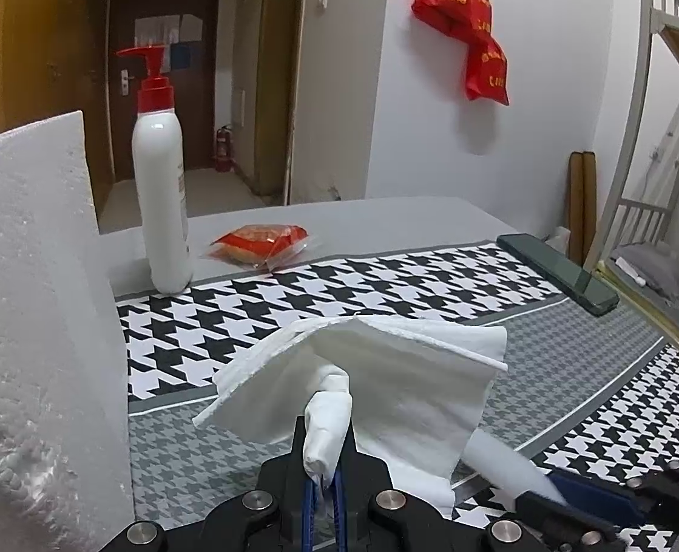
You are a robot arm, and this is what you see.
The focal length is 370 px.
How far from the camera would you say the dark phone near (x=559, y=272) is (metres)? Reply in plain English.

Estimated at 0.373 m.

Need depth of the red snack packet near (x=259, y=245) from the camera. [metres] Reply in plain English.

0.324 m from the camera.

which of the white tissue near (x=380, y=387) and the white foam strip near (x=502, y=463) does the camera see from farther away
Reply in plain English.

The white foam strip.

